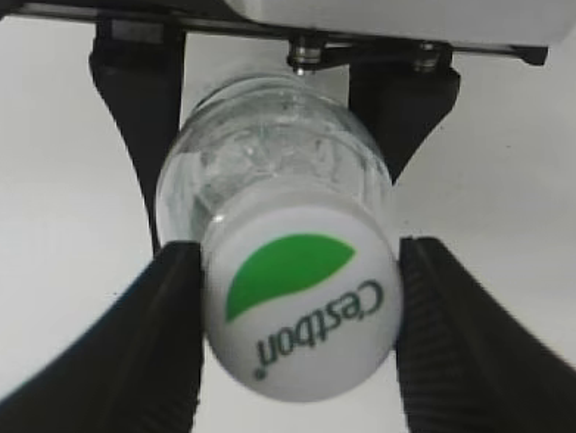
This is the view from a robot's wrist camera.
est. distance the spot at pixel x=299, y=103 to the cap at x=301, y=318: 7 cm.
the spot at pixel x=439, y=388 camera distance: 10 cm.
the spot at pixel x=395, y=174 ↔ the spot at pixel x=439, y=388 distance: 13 cm.
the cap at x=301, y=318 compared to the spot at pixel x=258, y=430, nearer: The cap at x=301, y=318.
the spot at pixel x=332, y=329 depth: 11 cm.
